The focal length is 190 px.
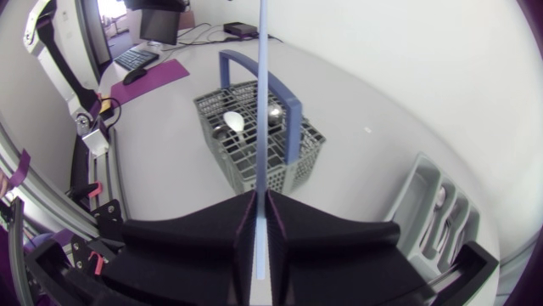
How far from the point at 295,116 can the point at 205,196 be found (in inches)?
9.48

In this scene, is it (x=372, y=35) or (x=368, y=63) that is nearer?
(x=372, y=35)

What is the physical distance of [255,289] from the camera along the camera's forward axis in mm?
237

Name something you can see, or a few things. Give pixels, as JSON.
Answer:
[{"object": "thin blue stick", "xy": [265, 127]}]

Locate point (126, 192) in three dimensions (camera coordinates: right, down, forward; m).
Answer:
(-0.301, 0.108, 0.337)

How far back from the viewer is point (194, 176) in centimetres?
37.8

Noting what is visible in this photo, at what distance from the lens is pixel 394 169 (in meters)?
0.40

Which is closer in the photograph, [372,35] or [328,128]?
[328,128]

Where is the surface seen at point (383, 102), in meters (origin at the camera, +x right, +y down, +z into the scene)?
(0.438, -0.150, 0.602)

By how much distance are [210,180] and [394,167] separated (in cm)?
43.9

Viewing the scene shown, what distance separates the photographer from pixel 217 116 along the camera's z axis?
32.2 centimetres

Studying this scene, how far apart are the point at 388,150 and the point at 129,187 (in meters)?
0.64

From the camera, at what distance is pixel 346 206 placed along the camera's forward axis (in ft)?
1.11

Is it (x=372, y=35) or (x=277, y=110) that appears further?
(x=372, y=35)

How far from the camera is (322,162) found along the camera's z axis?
0.41m

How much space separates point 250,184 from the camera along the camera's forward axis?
0.811 feet

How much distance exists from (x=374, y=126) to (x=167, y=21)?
41.51 inches

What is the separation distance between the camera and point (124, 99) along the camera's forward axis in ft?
1.89
